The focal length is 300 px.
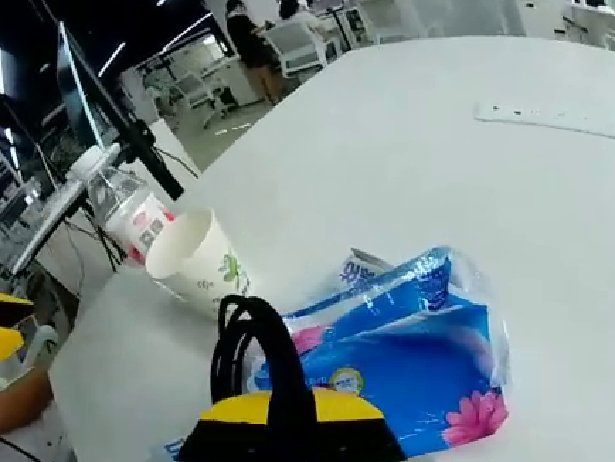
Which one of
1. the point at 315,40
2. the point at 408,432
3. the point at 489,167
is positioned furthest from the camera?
the point at 315,40

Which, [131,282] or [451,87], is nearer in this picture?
[131,282]

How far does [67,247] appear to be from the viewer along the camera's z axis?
123.5 cm

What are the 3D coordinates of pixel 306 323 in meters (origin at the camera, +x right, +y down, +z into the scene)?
(0.000, 0.062, 0.194)

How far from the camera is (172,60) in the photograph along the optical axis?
4.282 m

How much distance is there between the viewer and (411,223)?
9.74 inches

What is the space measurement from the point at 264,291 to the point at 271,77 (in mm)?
3461

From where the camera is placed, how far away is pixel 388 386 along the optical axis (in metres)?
0.137

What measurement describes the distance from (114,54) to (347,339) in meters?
5.933

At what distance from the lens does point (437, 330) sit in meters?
0.132

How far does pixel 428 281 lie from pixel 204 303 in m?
0.162

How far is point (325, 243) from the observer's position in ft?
0.891

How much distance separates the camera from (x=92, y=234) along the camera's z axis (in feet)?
4.344

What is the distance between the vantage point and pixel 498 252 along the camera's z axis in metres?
0.192

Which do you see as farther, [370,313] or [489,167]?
[489,167]

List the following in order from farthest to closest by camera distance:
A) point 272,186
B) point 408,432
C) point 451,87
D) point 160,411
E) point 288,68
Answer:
point 288,68
point 451,87
point 272,186
point 160,411
point 408,432

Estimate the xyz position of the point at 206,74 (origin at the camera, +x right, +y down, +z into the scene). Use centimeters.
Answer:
(-145.1, -238.9, 387.8)

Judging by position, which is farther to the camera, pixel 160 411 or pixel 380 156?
pixel 380 156

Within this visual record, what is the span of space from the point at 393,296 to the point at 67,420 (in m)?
0.385

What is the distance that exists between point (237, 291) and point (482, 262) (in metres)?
0.190

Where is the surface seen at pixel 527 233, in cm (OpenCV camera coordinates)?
(17.5, -0.3, 19.0)

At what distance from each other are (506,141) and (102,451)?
20.96 inches

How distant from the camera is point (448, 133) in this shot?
32.4cm
